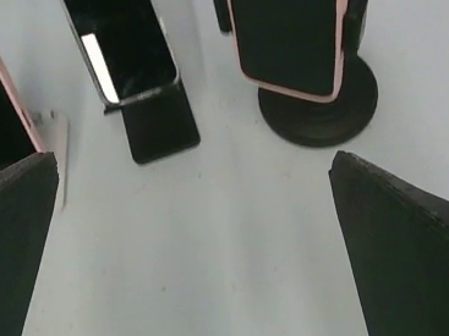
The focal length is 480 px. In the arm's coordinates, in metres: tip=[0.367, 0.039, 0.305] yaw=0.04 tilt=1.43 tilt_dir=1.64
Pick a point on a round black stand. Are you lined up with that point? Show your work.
Round black stand: at (338, 111)
Going straight down, the gripper lands at: (276, 303)
Offset right in the image ~ 0.073 m
Offset up in the image ~ 0.161 m
Image right, in the arm's axes = (cos(yaw), sin(yaw)) = (cos(0.04), sin(0.04)) = (0.999, 0.040)
Image up, in the arm's axes = (-sin(yaw), cos(yaw)) = (-0.040, 0.999)
Move = offset right * image right + offset up * image up = 0.073 * (0.999, 0.040) + 0.161 * (-0.040, 0.999) = (0.066, 0.164) m
Goal = tip + move = (0.367, 0.039) + (0.066, 0.164) = (0.433, 0.203) m
Length of the move = sqrt(0.066**2 + 0.164**2) = 0.177 m
Lined up (within 0.02 m)? 0.177 >= 0.02, so no
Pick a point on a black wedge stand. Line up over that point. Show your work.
Black wedge stand: at (160, 129)
Going straight down, the gripper lands at: (276, 303)
Offset right in the image ~ -0.100 m
Offset up in the image ~ 0.163 m
Image right, in the arm's axes = (cos(yaw), sin(yaw)) = (cos(0.04), sin(0.04)) = (0.999, 0.040)
Image up, in the arm's axes = (-sin(yaw), cos(yaw)) = (-0.040, 0.999)
Move = offset right * image right + offset up * image up = -0.100 * (0.999, 0.040) + 0.163 * (-0.040, 0.999) = (-0.106, 0.159) m
Goal = tip + move = (0.367, 0.039) + (-0.106, 0.159) = (0.261, 0.198) m
Length of the move = sqrt((-0.106)**2 + 0.159**2) = 0.191 m
Lined up already (within 0.02 m)? 0.191 >= 0.02, so no
